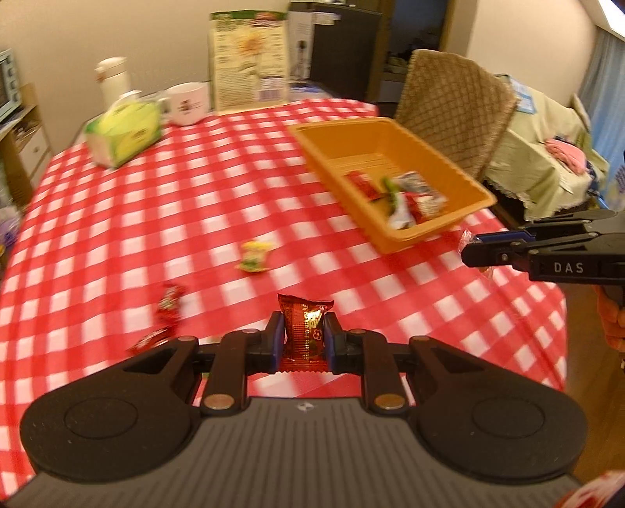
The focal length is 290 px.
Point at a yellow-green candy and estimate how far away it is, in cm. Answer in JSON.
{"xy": [256, 256], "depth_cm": 32.2}
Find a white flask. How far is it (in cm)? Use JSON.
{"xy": [113, 80], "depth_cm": 45.0}
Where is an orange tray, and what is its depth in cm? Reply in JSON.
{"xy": [410, 231], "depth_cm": 29.5}
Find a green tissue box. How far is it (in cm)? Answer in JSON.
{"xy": [123, 135], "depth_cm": 42.6}
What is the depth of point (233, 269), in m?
0.320
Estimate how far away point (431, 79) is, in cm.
84.6
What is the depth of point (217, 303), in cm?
28.8
